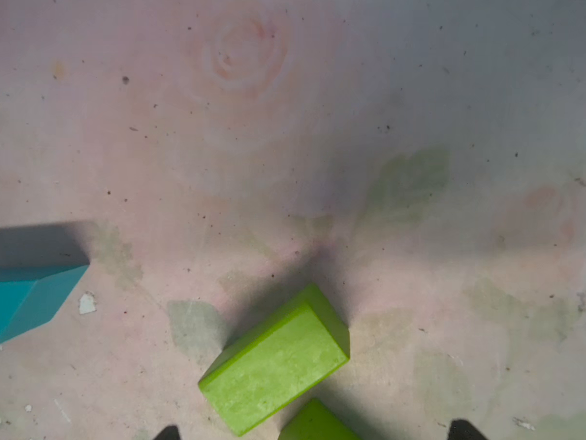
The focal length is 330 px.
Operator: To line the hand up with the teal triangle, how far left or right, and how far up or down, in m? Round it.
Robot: left 0.13, then up 0.00
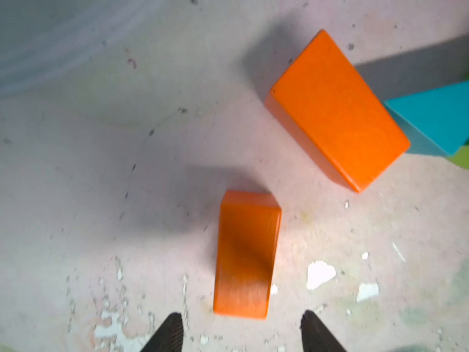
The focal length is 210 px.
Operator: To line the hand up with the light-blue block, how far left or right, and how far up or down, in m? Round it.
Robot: right 0.08, then up 0.07
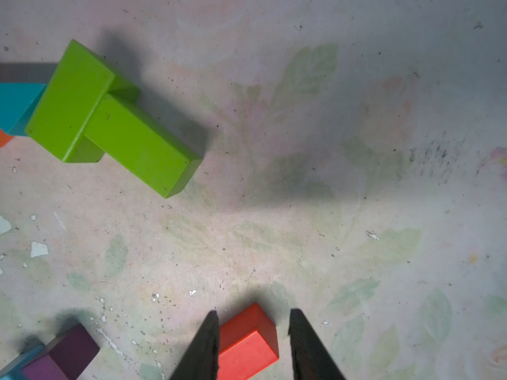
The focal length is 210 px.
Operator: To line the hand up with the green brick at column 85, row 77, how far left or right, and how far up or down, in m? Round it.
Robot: left 0.10, then up 0.09
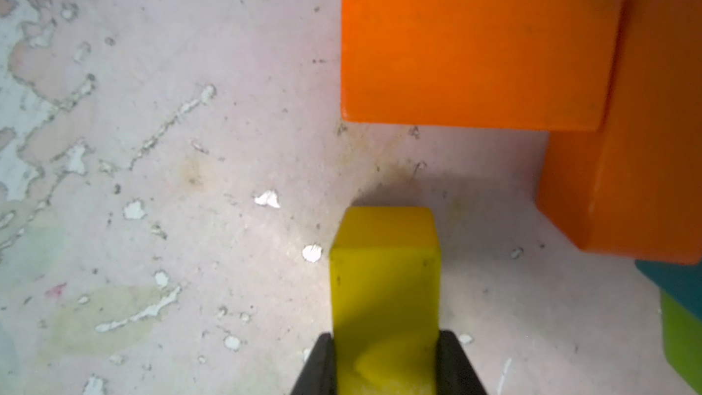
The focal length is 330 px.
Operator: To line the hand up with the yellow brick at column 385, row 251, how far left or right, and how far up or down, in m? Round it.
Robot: right 0.00, then up 0.03
